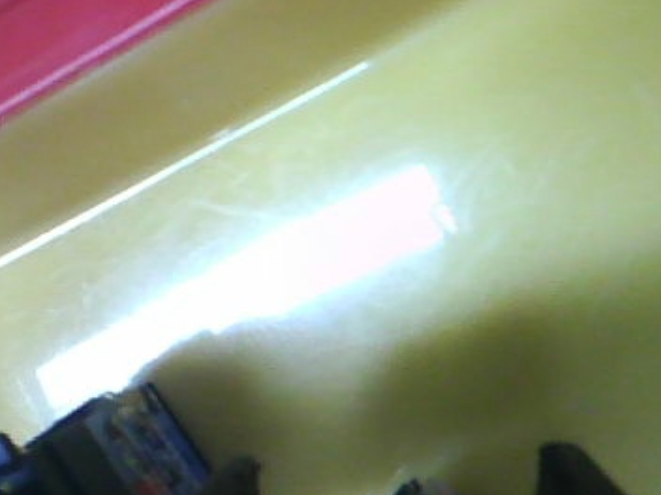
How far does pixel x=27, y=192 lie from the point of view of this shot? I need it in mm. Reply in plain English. From the viewpoint of this photo, pixel x=27, y=192 is 166 mm away.
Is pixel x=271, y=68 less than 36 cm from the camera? yes
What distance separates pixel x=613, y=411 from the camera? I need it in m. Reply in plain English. The camera is separated from pixel x=613, y=411 by 0.156 m.
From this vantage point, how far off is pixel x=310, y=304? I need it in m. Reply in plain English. From the lens, pixel x=310, y=304 is about 0.168 m away.
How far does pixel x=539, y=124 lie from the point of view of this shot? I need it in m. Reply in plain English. The distance between the lens and pixel x=539, y=124 is 0.155 m.
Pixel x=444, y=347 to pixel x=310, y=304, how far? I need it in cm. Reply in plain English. The straight-line distance between pixel x=444, y=347 and pixel x=310, y=304 is 2.5 cm.
